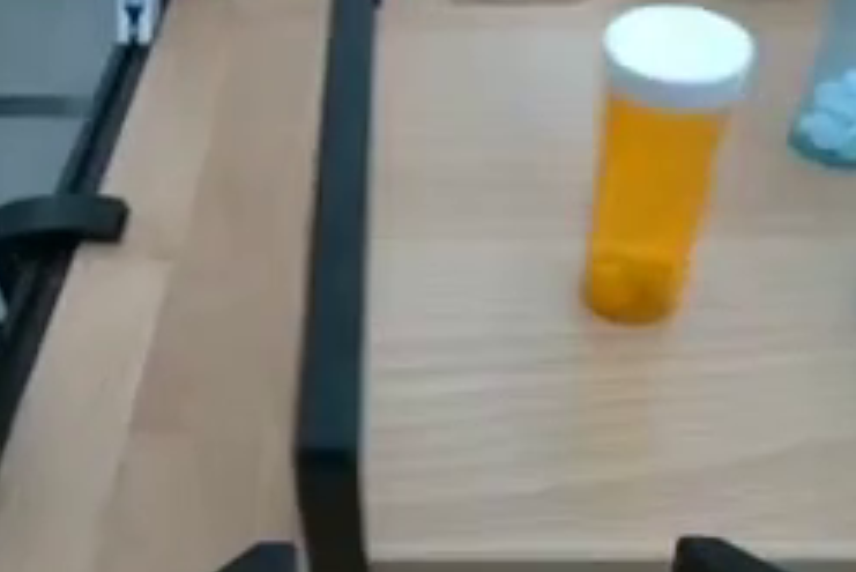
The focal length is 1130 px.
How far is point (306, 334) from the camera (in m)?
0.193
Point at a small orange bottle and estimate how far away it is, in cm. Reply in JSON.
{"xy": [674, 50], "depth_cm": 20.0}
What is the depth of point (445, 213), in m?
0.265
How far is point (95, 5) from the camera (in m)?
2.238
